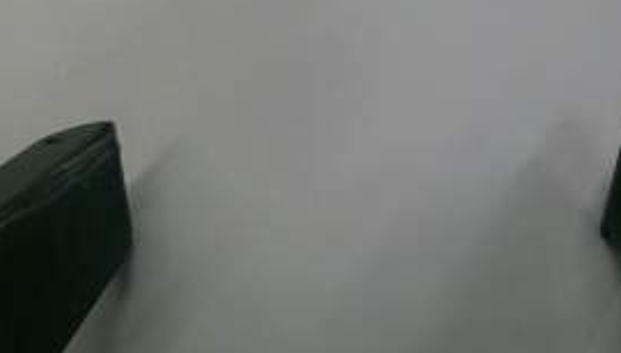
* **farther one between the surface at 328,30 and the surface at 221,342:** the surface at 328,30
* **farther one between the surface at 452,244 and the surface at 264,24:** the surface at 264,24
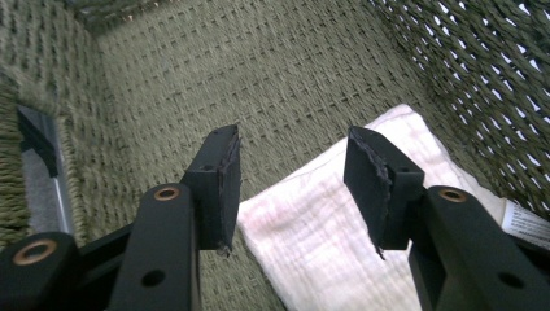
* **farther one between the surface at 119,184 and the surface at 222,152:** the surface at 119,184
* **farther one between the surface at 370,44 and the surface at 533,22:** the surface at 370,44
